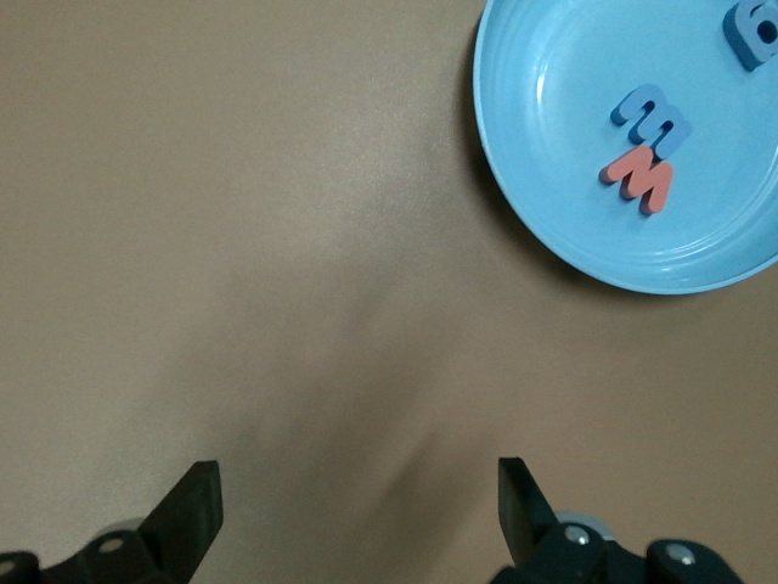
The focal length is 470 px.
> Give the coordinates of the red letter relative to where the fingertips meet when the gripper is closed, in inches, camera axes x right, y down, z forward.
[5.5, -4.6, 2.9]
